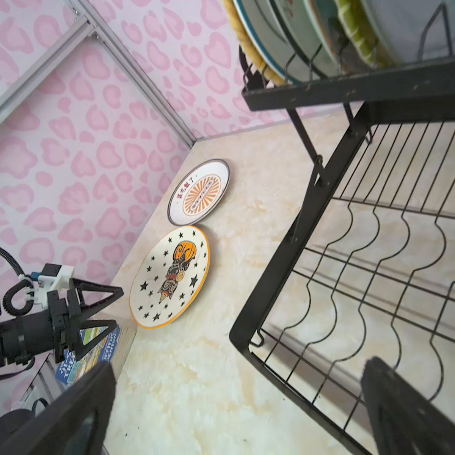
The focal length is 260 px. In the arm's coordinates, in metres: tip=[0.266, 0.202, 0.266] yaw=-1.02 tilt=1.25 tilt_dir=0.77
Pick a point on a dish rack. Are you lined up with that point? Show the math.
Dish rack: at (423, 302)
Going straight down, the gripper lands at: (371, 429)
Gap right in the picture ≈ 0.090 m
Gap up in the picture ≈ 0.102 m
Picture right, in the arm's axes = (cos(yaw), sin(yaw)) = (cos(-1.02), sin(-1.02)) = (0.523, -0.852)
Picture up, in the arm's axes = (-sin(yaw), cos(yaw)) = (0.852, 0.523)
Move = gap right * picture right + gap up * picture up = 0.090 * (0.523, -0.852) + 0.102 * (0.852, 0.523) = (0.134, -0.023) m
New position = tip + move = (0.266, 0.202) + (0.134, -0.023) = (0.400, 0.179) m
Length of the move = sqrt(0.134^2 + (-0.023)^2) = 0.136 m
Lined up (within 0.02 m)? 0.136 >= 0.02, so no
